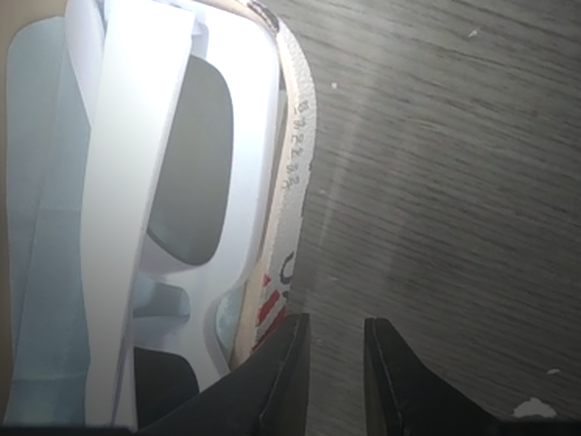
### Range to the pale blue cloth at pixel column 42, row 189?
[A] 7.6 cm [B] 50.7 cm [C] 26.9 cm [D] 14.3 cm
[D] 14.3 cm

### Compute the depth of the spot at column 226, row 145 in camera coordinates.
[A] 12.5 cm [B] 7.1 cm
[A] 12.5 cm

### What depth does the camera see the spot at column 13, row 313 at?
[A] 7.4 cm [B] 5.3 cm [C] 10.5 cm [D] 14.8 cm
[D] 14.8 cm

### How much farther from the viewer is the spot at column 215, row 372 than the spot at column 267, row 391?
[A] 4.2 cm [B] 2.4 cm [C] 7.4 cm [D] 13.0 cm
[A] 4.2 cm

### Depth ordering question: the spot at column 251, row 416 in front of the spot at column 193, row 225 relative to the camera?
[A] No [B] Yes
[B] Yes

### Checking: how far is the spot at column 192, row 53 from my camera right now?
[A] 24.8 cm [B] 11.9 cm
[B] 11.9 cm

